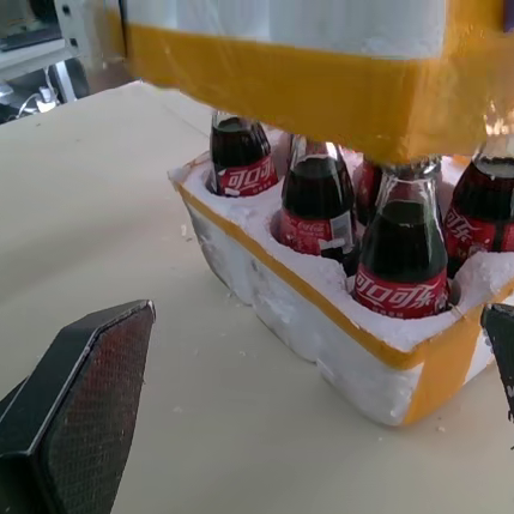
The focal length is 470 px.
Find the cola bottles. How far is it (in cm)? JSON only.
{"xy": [399, 259], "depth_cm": 23.2}
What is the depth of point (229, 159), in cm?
34.0
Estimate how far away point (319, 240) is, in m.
0.292
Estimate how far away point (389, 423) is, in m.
0.297
